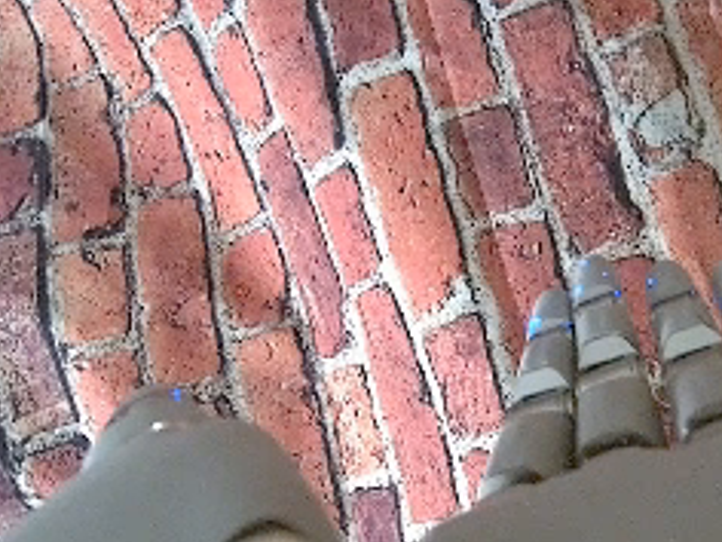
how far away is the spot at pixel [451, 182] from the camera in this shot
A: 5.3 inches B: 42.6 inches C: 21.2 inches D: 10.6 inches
C
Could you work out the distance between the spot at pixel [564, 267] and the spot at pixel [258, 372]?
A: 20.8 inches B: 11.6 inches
B
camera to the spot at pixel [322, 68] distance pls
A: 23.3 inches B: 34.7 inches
A
